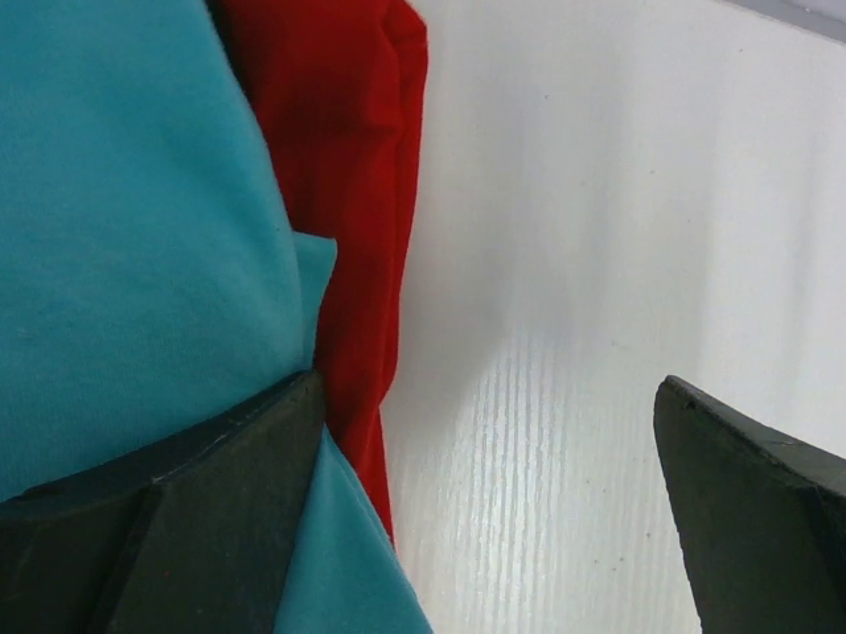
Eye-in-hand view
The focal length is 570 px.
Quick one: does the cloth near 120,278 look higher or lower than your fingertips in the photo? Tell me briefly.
In the photo, the cloth near 120,278 appears higher than the fingertips.
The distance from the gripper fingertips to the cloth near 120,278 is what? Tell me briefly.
It measures 8.5 centimeters.
